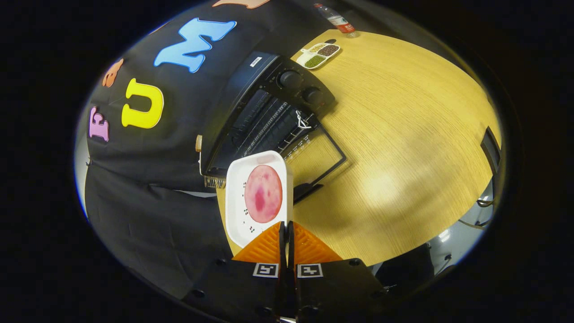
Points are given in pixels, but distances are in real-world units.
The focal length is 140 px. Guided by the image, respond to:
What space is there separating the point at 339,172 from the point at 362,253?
19.5 centimetres

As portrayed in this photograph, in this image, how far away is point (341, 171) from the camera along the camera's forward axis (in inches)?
11.09

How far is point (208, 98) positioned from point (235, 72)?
0.321 meters

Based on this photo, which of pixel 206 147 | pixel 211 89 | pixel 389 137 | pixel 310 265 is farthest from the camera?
pixel 211 89

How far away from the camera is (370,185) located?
228 millimetres

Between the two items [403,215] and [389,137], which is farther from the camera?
[389,137]

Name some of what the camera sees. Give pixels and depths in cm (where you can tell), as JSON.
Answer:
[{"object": "rack", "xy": [264, 128]}, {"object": "counter", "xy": [403, 134], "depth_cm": 19.7}, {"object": "food", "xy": [263, 194]}, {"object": "divided dish", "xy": [319, 55]}, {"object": "tray", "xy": [235, 197]}, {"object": "bottle", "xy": [336, 19]}]

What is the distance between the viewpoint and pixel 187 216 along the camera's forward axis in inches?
22.89

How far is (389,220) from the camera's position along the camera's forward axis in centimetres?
18.2

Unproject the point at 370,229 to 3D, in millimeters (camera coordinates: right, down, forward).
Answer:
(139, 133, 199)

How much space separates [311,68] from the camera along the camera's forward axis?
1.219 feet

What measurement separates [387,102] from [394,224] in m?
0.272

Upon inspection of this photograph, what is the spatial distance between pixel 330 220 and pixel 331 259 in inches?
8.10

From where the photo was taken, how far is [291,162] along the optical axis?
386 millimetres

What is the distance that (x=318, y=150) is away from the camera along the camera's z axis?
333 mm

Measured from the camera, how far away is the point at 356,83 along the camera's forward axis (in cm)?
28.0

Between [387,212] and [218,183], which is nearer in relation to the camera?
[387,212]

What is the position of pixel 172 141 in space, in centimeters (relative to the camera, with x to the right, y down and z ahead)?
(-64.7, -13.9, 57.9)
